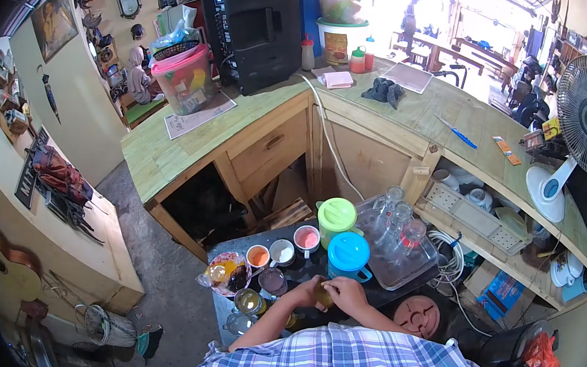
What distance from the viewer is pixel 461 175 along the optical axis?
34.09 inches

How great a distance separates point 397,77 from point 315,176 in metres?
0.73

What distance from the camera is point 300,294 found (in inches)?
20.19

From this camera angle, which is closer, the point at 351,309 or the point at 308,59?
the point at 351,309

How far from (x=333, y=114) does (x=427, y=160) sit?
0.43 m

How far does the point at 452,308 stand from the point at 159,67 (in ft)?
7.53

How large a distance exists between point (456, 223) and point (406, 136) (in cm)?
46.8

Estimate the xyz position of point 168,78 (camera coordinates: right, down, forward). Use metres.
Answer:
(-0.499, -0.401, 0.718)

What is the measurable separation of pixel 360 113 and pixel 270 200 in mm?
643

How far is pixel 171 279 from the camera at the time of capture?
1.55 meters

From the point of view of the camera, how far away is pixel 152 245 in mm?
1759

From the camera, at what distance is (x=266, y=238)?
2.705ft

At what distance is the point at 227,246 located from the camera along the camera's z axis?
813mm

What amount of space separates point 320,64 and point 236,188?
2.601 feet

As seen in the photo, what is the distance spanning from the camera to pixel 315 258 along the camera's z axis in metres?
0.76

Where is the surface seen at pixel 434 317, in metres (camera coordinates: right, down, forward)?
(0.747, 0.750, 0.890)

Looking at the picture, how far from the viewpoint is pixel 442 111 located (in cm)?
73.8

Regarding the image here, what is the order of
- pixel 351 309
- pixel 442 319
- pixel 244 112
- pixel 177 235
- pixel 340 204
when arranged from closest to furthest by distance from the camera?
1. pixel 351 309
2. pixel 340 204
3. pixel 177 235
4. pixel 244 112
5. pixel 442 319

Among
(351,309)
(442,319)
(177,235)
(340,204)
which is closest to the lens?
(351,309)

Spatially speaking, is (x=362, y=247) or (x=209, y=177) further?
(x=209, y=177)

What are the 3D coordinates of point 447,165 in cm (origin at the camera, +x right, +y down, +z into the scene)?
(72.9, -7.8, 88.8)

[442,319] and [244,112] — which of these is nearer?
[244,112]

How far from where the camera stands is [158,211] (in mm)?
640
